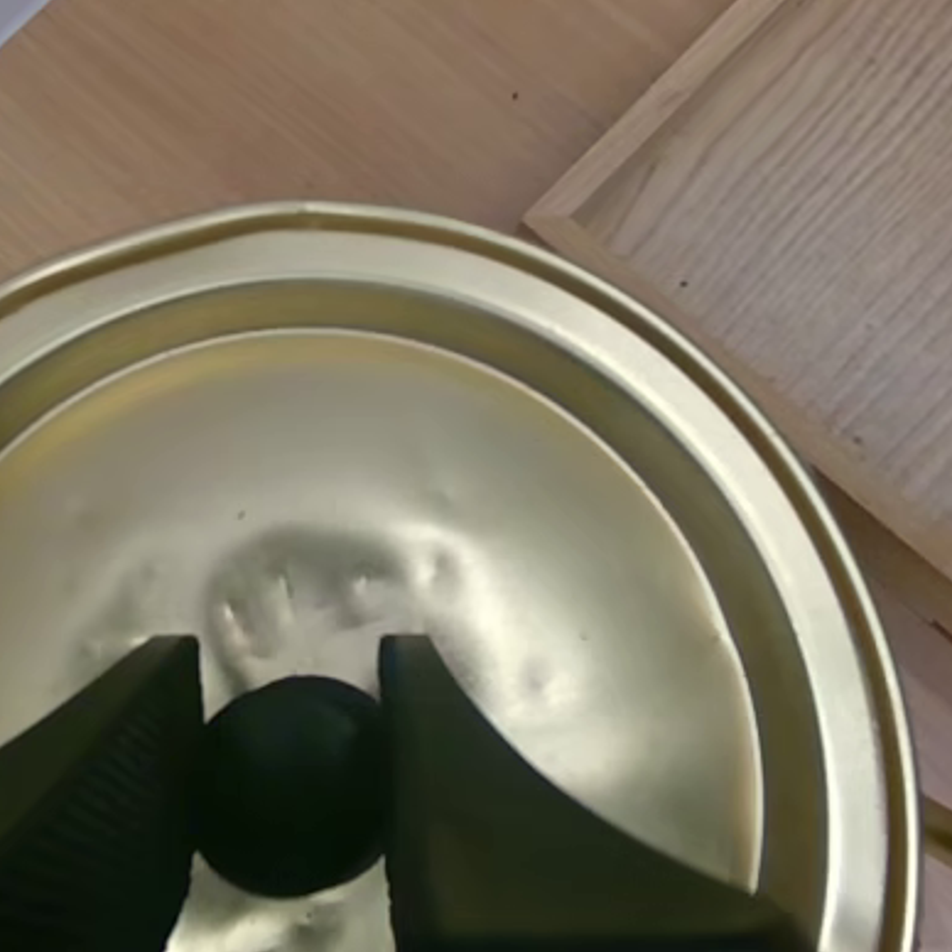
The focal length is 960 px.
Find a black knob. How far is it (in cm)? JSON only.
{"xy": [298, 788], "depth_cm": 11.7}
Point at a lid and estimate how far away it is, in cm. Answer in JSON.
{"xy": [327, 464], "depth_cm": 14.9}
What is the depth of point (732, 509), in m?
0.145
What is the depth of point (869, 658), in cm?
14.5
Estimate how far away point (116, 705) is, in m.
0.100
